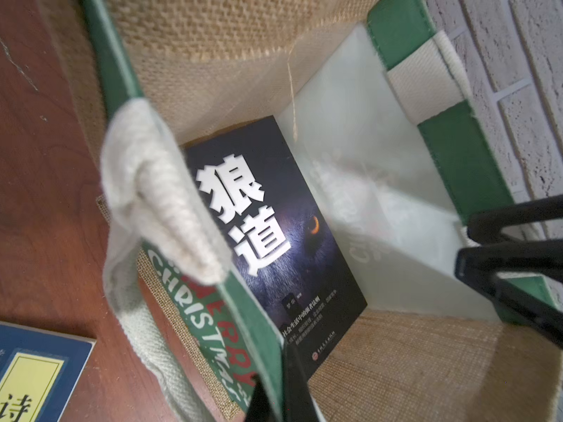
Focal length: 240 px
Q1. Does the navy book at (15, 373) sit beyond the 3.2 inches mark from the camera? Reply YES or NO.
A1. YES.

Q2. Between the spot at (468, 95) and the spot at (135, 387), which is further from where the shot was taken? Answer in a sentence.
A2. Between the spot at (135, 387) and the spot at (468, 95), the one lying at greater depth is the spot at (135, 387).

Q3. What depth would a depth sensor at the camera report for the spot at (430, 194)? Answer in a sentence.
A3. In camera coordinates, the spot at (430, 194) has a depth of 7.9 inches.

Q4. what depth is the spot at (13, 85) at
Answer in a sentence.
A4. Along the camera's viewing axis, the spot at (13, 85) is 8.4 inches out.

Q5. Give me the depth of the spot at (125, 403). Answer in a sentence.
A5. The photo places the spot at (125, 403) at a depth of 8.2 inches.

Q6. For this image, determine the depth of the spot at (398, 201). Answer in a sentence.
A6. The spot at (398, 201) sits 8.7 inches from the camera.

Q7. distance the spot at (125, 403) and the navy book at (15, 373)
Answer in a sentence.
A7. In the real scene, the spot at (125, 403) and the navy book at (15, 373) are separated by 3.3 inches, point to point.

Q8. How far does the spot at (397, 365) lie from the point of view of this shot? Answer in a sentence.
A8. The range from the camera to the spot at (397, 365) is 8.7 inches.

